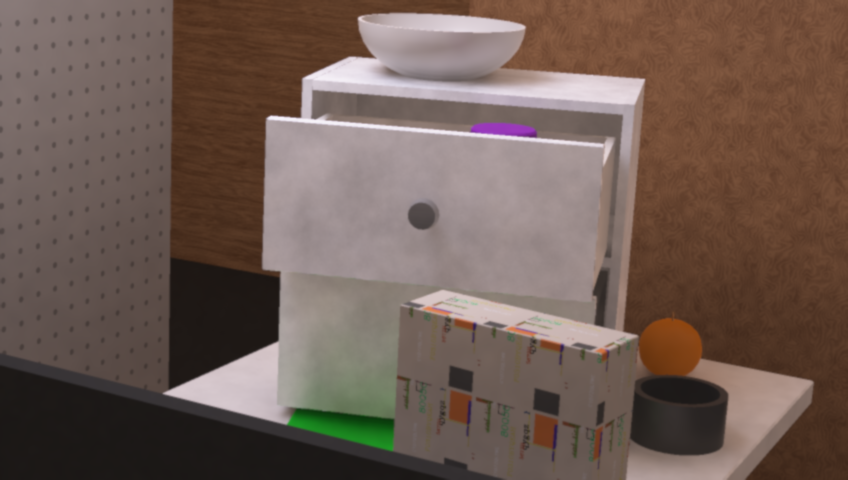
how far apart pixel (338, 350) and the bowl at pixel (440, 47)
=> Approximately 0.31 m.
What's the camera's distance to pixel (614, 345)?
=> Approximately 1.07 m.
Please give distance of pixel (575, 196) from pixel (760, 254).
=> Approximately 0.66 m.
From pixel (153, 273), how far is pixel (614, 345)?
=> Approximately 1.07 m.
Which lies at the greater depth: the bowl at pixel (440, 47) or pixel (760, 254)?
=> Pixel (760, 254).
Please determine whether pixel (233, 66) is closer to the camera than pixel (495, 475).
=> No.
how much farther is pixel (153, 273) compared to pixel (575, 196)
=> Approximately 0.73 m.
